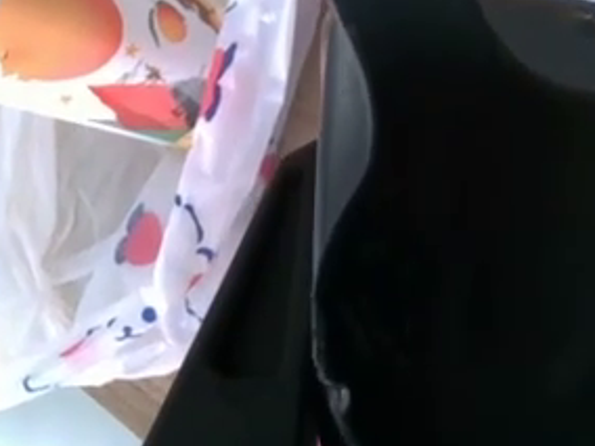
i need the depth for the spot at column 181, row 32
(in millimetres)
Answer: 263 mm.
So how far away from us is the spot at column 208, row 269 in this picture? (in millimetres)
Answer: 258 mm.
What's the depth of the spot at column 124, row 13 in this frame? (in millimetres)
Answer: 242 mm.
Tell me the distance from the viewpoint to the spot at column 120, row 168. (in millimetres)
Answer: 343 mm.
